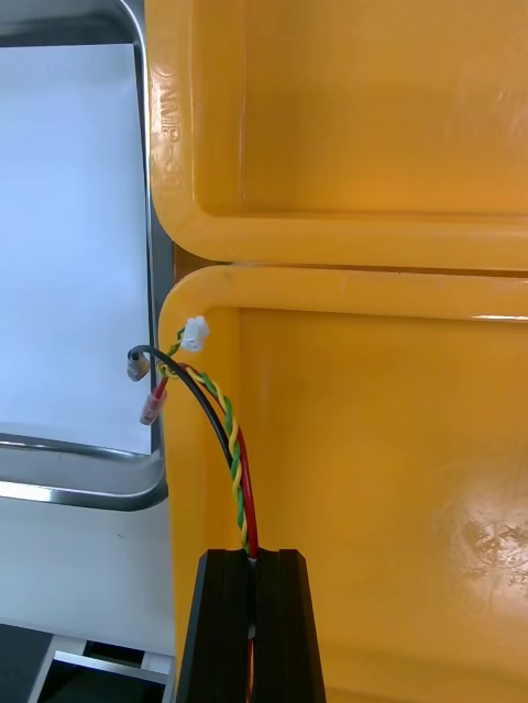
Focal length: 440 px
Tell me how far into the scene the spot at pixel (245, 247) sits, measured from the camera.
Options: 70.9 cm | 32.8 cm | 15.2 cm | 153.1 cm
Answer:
15.2 cm
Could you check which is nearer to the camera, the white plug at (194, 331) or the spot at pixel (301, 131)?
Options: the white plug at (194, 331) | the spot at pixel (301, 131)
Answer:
the white plug at (194, 331)
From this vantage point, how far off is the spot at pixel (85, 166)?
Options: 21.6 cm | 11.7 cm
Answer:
21.6 cm
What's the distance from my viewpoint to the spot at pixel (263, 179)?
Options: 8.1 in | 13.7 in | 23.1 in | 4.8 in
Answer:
8.1 in
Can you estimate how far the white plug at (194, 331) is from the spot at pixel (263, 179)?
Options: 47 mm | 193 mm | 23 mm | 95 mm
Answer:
95 mm
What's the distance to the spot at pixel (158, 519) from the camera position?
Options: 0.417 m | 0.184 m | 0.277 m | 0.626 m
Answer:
0.277 m
